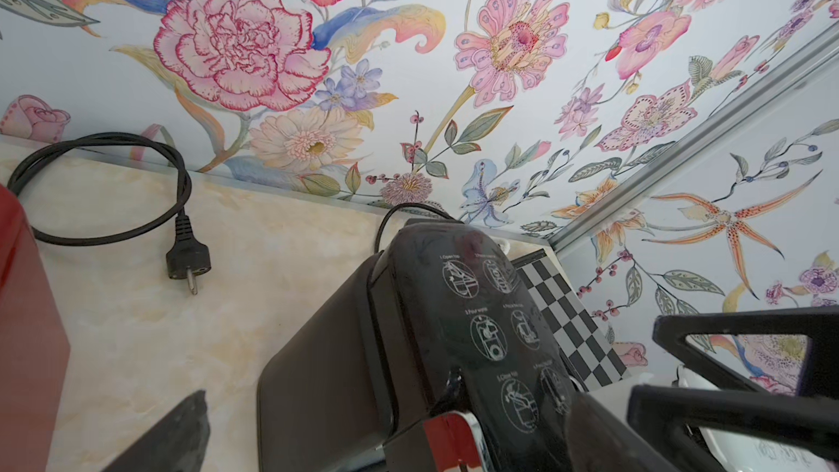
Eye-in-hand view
If x were measured rightward from the left edge, which of the black plug and the image centre would have the higher x, the object or the centre?
(A) the centre (B) the object
Answer: A
To separate the black plug from the gripper, is it good advice to move the black plug toward the camera image's right?
(A) no (B) yes
Answer: A
